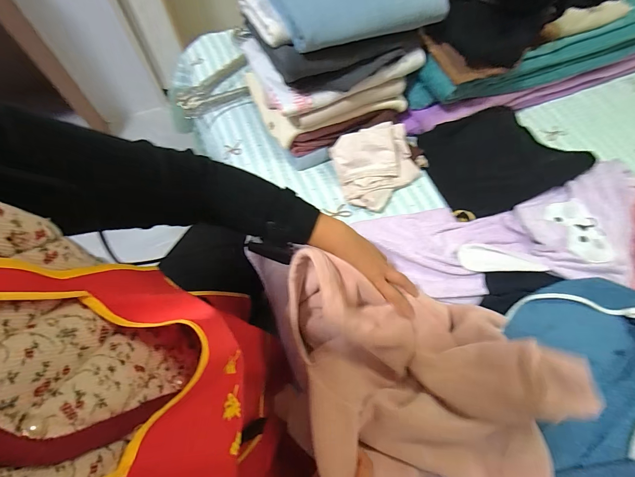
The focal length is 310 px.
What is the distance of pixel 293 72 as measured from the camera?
541 mm

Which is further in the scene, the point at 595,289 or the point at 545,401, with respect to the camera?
the point at 595,289

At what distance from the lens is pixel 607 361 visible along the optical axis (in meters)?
0.496

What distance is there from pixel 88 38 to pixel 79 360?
63.90 inches

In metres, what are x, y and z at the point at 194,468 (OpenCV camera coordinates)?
(-0.093, 0.173, 0.235)

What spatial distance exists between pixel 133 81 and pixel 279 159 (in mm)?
1170

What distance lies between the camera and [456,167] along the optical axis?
707 mm

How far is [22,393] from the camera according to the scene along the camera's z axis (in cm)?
17.0

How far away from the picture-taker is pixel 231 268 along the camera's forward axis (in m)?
0.873

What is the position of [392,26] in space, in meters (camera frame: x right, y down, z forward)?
(0.132, -0.374, 0.551)

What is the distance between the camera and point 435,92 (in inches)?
26.33

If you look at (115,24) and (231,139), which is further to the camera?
(115,24)

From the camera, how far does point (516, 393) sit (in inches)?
14.80

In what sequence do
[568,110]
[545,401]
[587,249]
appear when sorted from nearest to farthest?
[545,401] → [587,249] → [568,110]

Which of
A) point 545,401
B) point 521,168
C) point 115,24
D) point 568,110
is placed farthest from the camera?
point 115,24

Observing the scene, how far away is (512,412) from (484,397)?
32 millimetres

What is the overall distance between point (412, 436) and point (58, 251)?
442 mm

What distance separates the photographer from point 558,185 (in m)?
0.664

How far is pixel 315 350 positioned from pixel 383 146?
1.454ft

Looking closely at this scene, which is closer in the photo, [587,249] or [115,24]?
[587,249]

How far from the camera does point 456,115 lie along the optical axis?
2.350 ft

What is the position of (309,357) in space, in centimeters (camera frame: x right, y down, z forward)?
(-1.1, 18.1, 47.6)

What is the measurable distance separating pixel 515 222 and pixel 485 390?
0.377 meters
